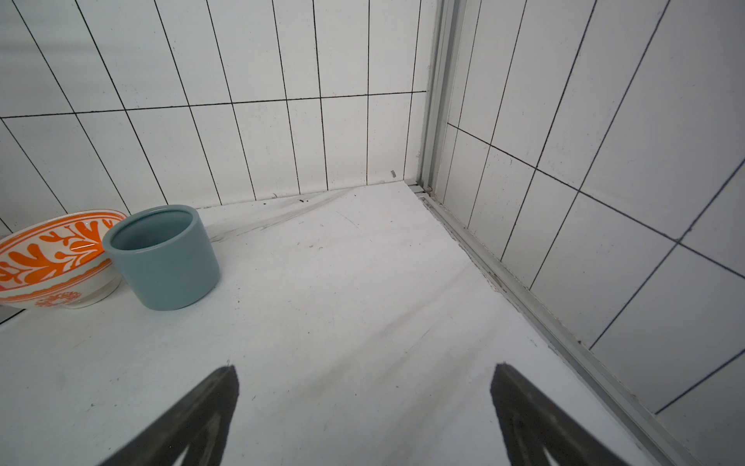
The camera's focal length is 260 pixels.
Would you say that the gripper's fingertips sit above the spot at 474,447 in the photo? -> yes
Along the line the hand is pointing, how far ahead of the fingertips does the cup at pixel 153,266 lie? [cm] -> 12.3 centimetres
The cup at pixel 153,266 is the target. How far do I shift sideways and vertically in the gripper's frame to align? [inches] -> 7.0 inches left; 1.4 inches down
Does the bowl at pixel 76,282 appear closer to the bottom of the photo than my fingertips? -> no
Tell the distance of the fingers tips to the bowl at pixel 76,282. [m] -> 0.281 metres
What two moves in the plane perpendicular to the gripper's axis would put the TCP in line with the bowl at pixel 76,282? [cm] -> 24.9 centimetres left; 4.9 centimetres down
